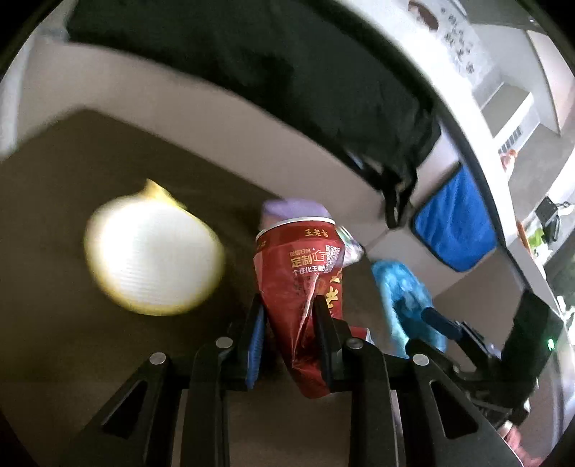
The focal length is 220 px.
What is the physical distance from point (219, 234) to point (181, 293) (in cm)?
9.1

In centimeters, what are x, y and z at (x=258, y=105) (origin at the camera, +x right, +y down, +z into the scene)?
(-3.9, -17.9, 24.7)

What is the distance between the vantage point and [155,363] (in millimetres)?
63

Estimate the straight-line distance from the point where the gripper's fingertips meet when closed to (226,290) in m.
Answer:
0.074

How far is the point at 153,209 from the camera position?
0.162m

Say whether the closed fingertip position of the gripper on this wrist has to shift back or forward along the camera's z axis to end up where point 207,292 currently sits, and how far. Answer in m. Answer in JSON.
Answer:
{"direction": "forward", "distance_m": 0.039}

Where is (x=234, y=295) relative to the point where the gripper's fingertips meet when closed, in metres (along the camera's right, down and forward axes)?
(-0.047, 0.011, 0.053)

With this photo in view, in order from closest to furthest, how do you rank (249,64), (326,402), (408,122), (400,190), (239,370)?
1. (239,370)
2. (326,402)
3. (249,64)
4. (408,122)
5. (400,190)

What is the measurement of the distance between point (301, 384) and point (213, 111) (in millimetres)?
312

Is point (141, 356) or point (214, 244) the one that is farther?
point (214, 244)

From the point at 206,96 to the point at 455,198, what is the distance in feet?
1.484

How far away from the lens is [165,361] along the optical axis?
0.213 ft

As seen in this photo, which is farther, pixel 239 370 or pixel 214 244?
pixel 214 244

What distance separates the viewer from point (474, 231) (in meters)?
0.384

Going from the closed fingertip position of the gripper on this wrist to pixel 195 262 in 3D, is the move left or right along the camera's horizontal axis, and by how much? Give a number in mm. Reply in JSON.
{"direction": "left", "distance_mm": 71}

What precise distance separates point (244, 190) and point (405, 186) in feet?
0.808

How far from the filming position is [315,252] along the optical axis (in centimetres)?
11.5

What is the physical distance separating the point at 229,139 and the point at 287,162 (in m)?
0.090

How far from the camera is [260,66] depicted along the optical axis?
0.196m

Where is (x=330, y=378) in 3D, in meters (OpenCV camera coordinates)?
(0.015, 0.048, 0.067)

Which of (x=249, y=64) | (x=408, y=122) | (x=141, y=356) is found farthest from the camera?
(x=408, y=122)

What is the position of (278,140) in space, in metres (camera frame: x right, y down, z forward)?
(-0.014, -0.142, 0.284)

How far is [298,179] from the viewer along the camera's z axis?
32.8 cm

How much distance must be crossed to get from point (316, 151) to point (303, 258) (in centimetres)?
23.3

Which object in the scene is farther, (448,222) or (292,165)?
(448,222)

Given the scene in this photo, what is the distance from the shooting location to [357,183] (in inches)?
13.06

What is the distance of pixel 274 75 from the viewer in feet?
0.676
